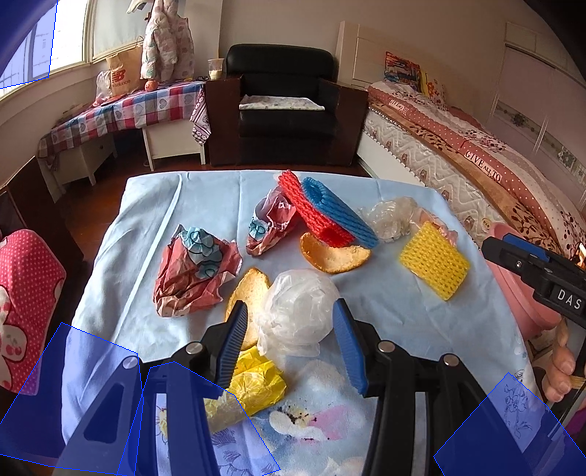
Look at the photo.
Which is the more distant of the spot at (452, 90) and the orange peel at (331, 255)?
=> The spot at (452, 90).
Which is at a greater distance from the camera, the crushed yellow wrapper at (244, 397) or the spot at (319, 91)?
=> The spot at (319, 91).
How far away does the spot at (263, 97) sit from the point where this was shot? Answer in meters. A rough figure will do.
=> 1.18 metres.
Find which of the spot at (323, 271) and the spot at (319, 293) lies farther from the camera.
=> The spot at (323, 271).
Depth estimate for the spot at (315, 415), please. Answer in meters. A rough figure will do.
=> 0.13 metres.
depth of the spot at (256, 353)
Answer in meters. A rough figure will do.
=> 0.15 metres.
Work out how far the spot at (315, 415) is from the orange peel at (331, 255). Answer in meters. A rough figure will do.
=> 0.15 metres.
